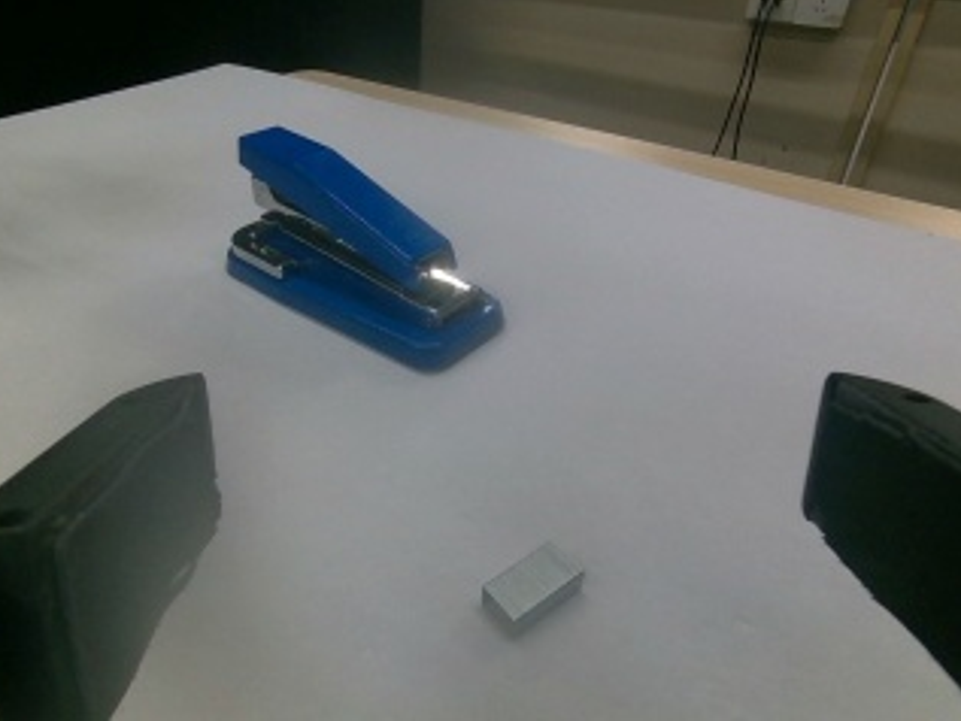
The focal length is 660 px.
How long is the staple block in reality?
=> 2.4 cm.
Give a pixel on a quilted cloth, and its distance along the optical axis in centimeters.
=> No quilted cloth visible.
